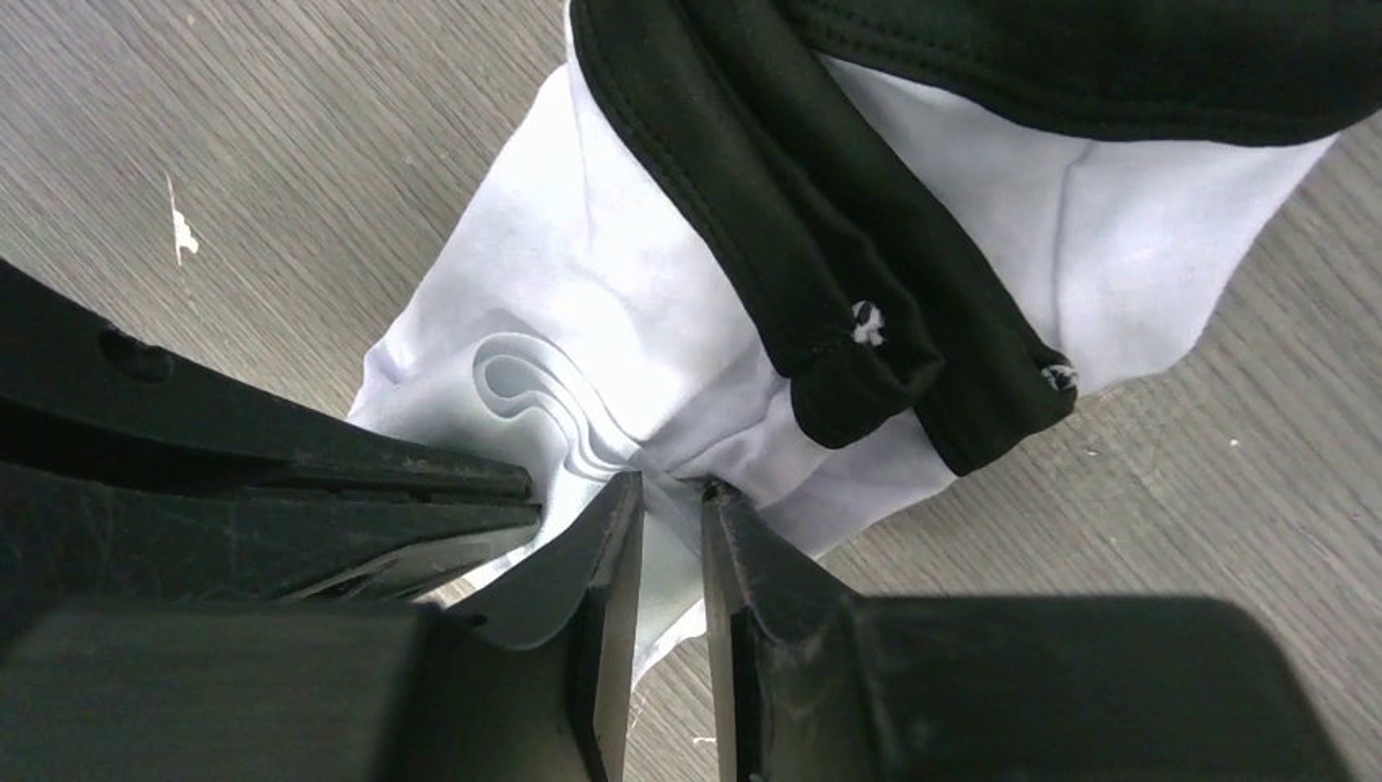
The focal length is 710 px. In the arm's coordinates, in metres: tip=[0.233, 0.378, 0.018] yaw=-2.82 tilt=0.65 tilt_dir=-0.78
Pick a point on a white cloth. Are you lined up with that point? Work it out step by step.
White cloth: pixel (567, 359)
Where the gripper would land if it went straight down: (668, 485)
Gap right in the picture ~ -0.018 m
Gap up in the picture ~ 0.028 m
Picture right, in the arm's axes = (cos(yaw), sin(yaw)) = (cos(-2.82), sin(-2.82)) = (-0.949, -0.316)
Picture up, in the arm's axes = (-sin(yaw), cos(yaw)) = (0.316, -0.949)
Move = gap right * picture right + gap up * picture up = -0.018 * (-0.949, -0.316) + 0.028 * (0.316, -0.949) = (0.026, -0.021) m
Goal = tip + move = (0.233, 0.378) + (0.026, -0.021) = (0.259, 0.357) m
Length of the move = sqrt(0.026**2 + (-0.021)**2) = 0.033 m
Lined up (within 0.02 m)? 0.033 >= 0.02, so no
